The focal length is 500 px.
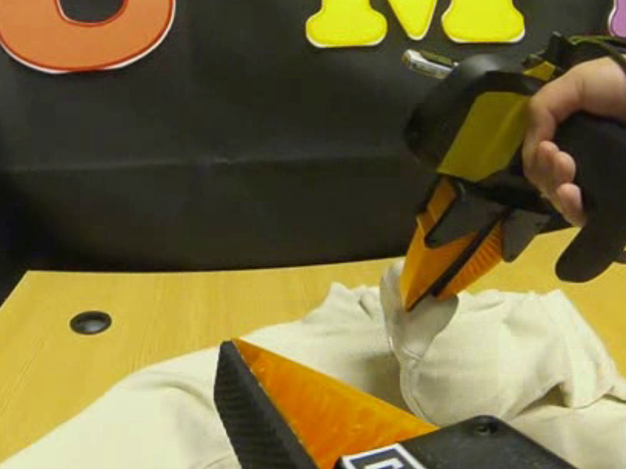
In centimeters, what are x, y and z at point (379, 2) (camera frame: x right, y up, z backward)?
(11.1, 32.4, -57.9)

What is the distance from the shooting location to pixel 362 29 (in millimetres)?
589

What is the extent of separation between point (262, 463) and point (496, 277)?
2.119 feet

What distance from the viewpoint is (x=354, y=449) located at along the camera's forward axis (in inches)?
4.06

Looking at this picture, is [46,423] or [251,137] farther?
[251,137]

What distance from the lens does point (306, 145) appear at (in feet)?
2.11

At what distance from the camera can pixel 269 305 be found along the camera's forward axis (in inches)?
24.82

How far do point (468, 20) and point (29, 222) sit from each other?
2.347 feet

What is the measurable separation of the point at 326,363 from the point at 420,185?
1.048ft

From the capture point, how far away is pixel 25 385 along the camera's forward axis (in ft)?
1.45

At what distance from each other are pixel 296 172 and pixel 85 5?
1.241 ft

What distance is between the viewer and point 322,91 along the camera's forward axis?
0.62 meters

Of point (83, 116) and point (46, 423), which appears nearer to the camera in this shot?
point (46, 423)

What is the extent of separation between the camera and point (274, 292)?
0.66 meters

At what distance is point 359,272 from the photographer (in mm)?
707

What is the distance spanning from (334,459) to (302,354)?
0.45 metres

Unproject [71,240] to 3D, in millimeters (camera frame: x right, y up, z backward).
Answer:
(-349, -17, -659)

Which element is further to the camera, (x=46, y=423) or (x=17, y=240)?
(x=17, y=240)

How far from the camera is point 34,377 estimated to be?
0.46 metres

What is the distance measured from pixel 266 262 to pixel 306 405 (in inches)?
23.34

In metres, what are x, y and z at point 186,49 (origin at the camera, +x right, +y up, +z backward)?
(-0.150, 0.265, -0.569)
